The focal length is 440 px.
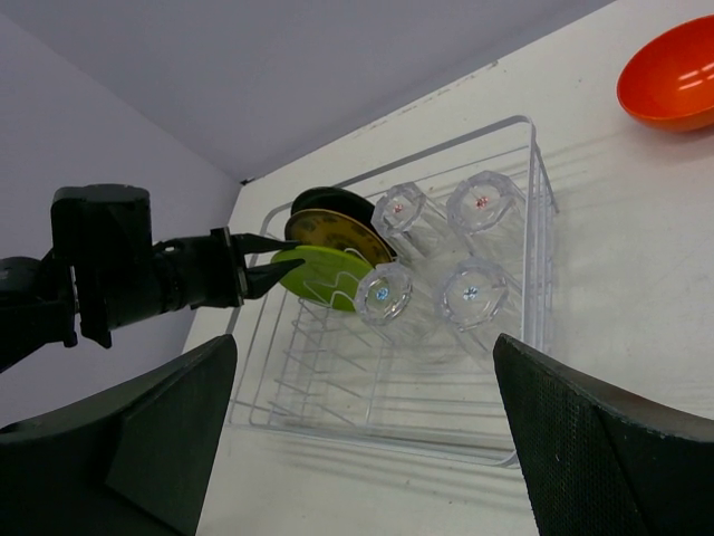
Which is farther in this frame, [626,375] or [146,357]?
[146,357]

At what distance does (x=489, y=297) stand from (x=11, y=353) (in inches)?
14.48

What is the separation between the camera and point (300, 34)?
2.337 ft

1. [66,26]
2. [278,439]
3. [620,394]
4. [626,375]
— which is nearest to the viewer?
[620,394]

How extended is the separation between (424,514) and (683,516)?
0.397m

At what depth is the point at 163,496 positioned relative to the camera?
96mm

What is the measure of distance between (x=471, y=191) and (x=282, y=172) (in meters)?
0.632

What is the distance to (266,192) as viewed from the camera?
96.9 centimetres

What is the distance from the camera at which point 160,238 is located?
0.927 m

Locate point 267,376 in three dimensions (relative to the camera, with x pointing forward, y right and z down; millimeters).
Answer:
(661, -149, 154)

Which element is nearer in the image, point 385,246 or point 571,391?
point 571,391

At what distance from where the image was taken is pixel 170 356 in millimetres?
904

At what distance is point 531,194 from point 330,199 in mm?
233

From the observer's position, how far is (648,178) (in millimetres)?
416

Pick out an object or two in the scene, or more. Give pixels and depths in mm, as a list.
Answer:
- tumblers [430, 252]: 474 mm
- bowl [669, 72]: 419 mm
- plate [324, 274]: 531 mm
- rack [380, 396]: 503 mm

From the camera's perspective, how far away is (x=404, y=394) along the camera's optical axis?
1.589ft

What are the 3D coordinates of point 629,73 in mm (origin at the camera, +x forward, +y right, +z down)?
(421, 256, -196)

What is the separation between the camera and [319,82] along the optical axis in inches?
31.13
